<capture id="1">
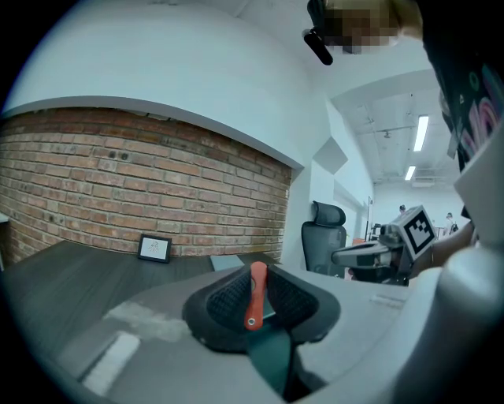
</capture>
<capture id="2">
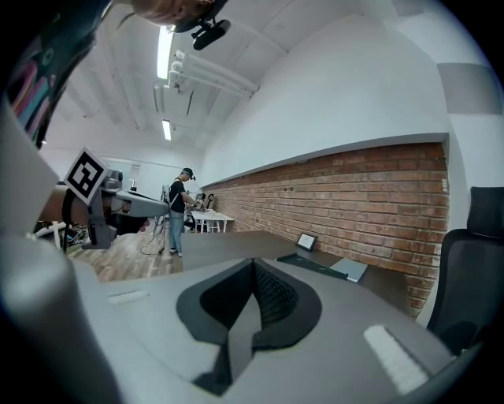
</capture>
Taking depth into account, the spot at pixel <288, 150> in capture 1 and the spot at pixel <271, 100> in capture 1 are 14.7 inches apart.
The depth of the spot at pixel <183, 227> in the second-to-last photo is 20.6 inches.
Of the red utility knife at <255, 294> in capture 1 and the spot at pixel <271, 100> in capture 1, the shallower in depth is the red utility knife at <255, 294> in capture 1.
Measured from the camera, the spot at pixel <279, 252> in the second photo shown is 27.2 inches away.
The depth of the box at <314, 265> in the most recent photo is 15.8 inches.
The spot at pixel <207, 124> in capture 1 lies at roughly 19.3 inches from the camera.
